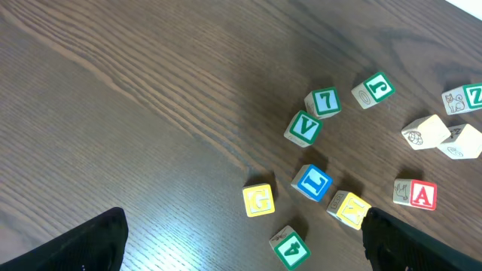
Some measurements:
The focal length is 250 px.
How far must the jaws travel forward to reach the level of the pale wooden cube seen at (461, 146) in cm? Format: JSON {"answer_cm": 17.6}
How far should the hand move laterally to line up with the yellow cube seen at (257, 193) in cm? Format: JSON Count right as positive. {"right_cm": 1.6}
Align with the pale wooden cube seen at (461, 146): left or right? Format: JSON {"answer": "right"}
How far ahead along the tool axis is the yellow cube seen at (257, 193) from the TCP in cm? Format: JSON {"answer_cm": 13.8}
